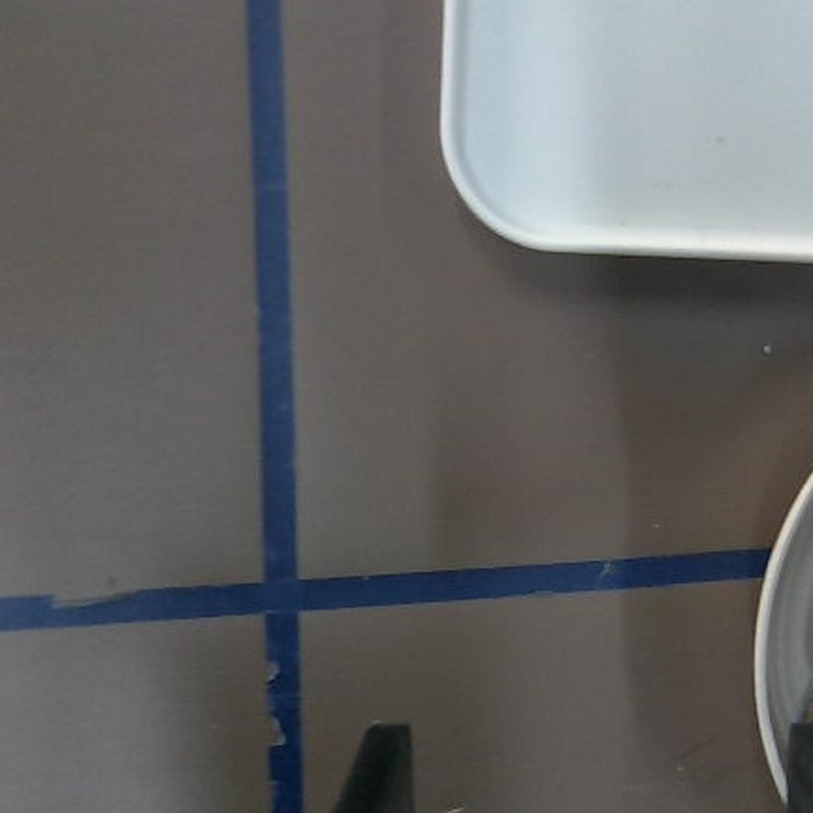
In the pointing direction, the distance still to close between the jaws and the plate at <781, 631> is 4.5 inches.
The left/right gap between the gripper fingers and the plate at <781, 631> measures 2.6 inches to the right.
